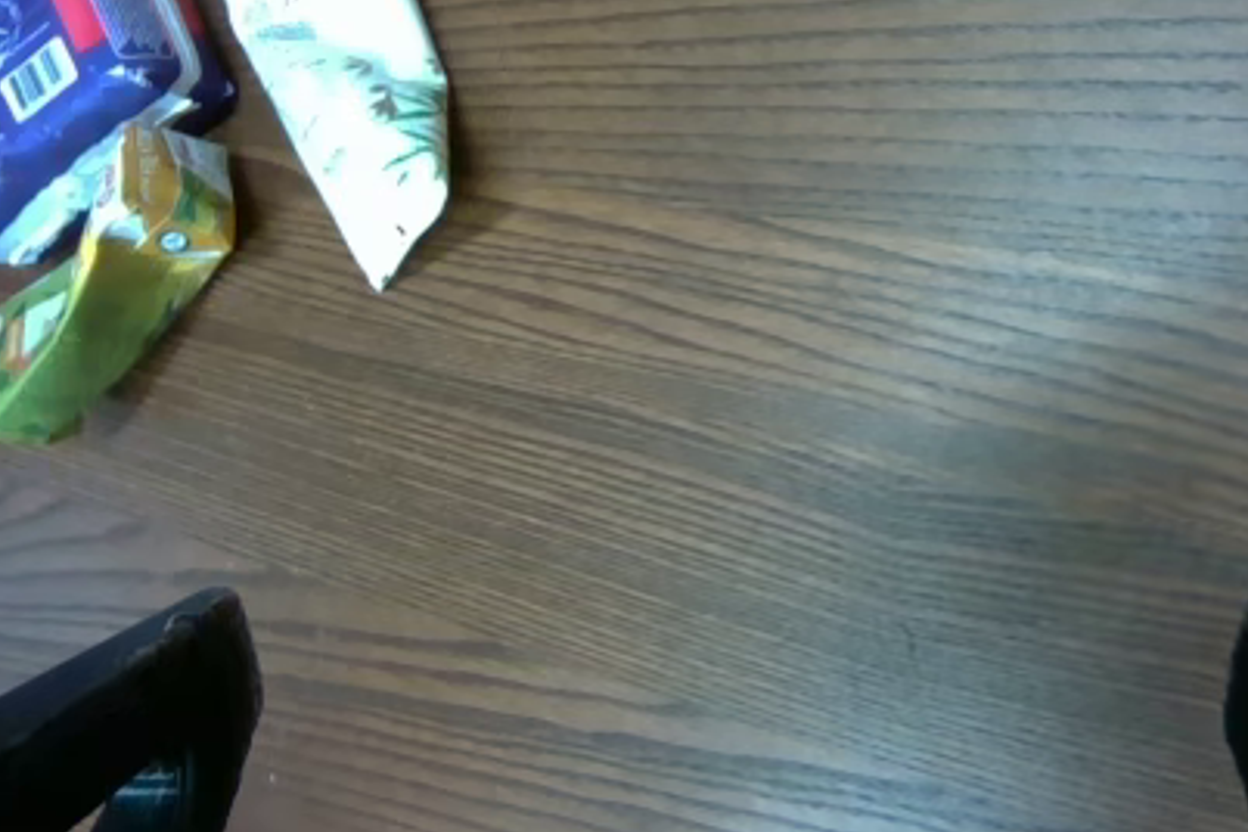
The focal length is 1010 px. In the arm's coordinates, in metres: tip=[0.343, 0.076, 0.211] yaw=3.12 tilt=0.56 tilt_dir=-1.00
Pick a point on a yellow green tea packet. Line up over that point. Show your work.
Yellow green tea packet: pixel (72, 330)
Going straight down, the gripper lands at: (980, 413)
Error right in the picture: about -0.321 m
Error up in the picture: about 0.022 m
Picture right, in the arm's axes = (cos(yaw), sin(yaw)) = (cos(3.12), sin(3.12)) = (-1.000, 0.022)
Picture up, in the arm's axes = (-sin(yaw), cos(yaw)) = (-0.022, -1.000)
Move = error right * picture right + error up * picture up = -0.321 * (-1.000, 0.022) + 0.022 * (-0.022, -1.000) = (0.321, -0.029) m
New position = tip + move = (0.343, 0.076) + (0.321, -0.029) = (0.664, 0.047) m
Length of the move = sqrt(0.321^2 + (-0.029)^2) = 0.322 m
Lined up already (within 0.02 m)? 0.322 >= 0.02, so no
